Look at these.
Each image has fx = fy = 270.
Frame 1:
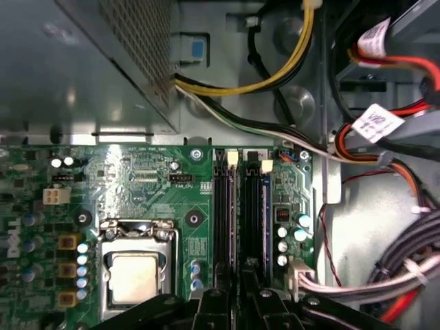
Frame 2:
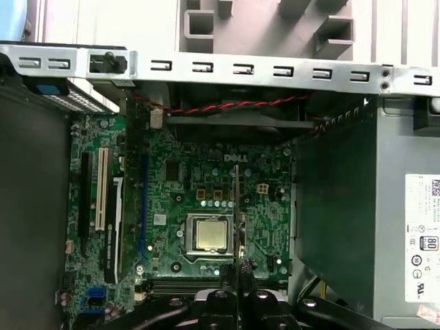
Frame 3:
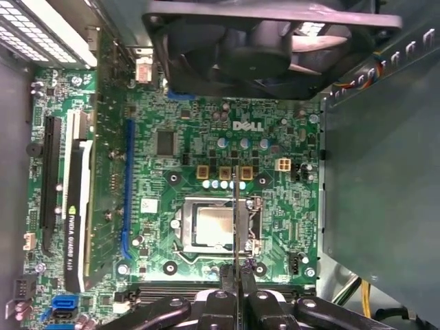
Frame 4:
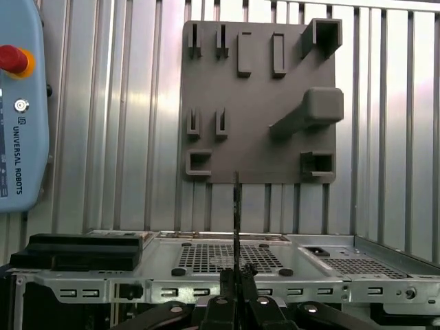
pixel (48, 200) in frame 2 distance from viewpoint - 263 mm
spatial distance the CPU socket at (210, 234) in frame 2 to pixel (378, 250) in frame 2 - 170 mm
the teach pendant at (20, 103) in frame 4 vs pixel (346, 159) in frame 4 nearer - the teach pendant at (20, 103) in frame 4
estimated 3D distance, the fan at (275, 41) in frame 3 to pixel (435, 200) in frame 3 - 104 mm
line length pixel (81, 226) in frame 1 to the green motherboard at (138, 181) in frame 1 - 49 mm
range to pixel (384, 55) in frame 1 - 128 mm
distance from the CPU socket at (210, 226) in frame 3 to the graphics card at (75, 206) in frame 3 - 105 mm
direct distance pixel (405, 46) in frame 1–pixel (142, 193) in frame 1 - 174 mm
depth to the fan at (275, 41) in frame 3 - 121 mm
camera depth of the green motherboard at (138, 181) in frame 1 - 185 mm
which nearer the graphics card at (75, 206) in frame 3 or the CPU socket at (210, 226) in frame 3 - the graphics card
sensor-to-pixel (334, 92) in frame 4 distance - 225 mm
